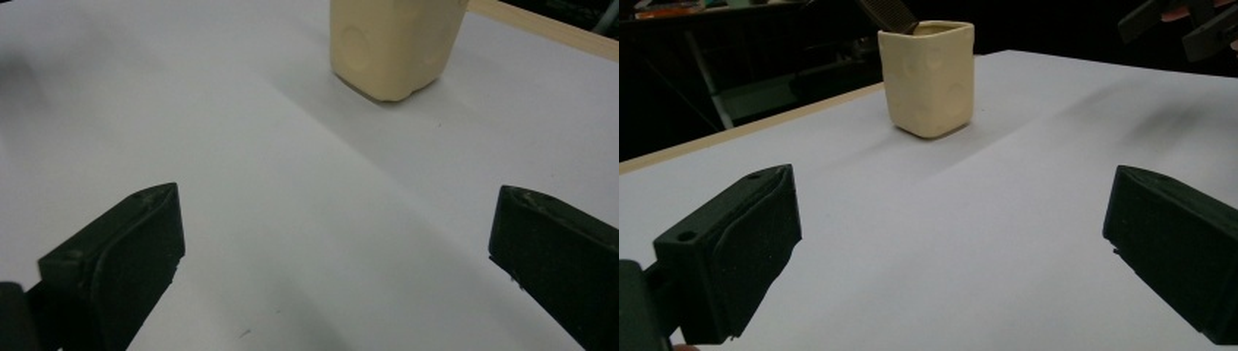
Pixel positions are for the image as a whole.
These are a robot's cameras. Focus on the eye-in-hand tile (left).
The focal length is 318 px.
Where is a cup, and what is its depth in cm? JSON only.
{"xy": [394, 44], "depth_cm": 21.5}
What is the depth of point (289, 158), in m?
0.229
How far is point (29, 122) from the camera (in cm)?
26.4
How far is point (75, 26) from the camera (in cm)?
36.5
